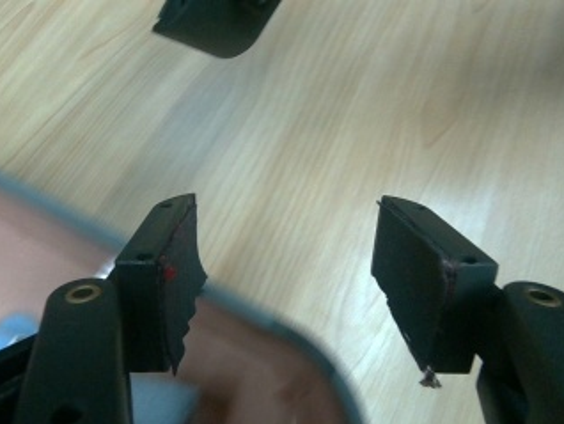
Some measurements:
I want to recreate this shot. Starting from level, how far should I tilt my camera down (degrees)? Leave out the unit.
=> 68
